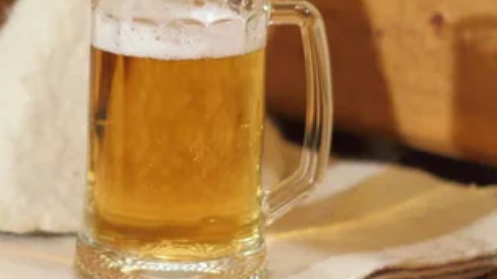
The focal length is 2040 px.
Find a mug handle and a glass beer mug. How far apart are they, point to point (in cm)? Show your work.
Mug handle: at (313, 108), depth ≈ 103.1 cm
Glass beer mug: at (189, 124), depth ≈ 97.7 cm
Difference across the image ≈ 6.8 cm
Depth difference = 103.1 − 97.7 = 5.4 cm
Total distance = √(difference across the image² + depth difference²) = √(6.8² + 5.4²) = 8.7 cm
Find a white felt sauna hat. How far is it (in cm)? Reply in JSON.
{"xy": [38, 90], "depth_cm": 107.6}
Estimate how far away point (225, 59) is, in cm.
98.0
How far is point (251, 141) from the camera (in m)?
0.996
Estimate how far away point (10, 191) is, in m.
1.054
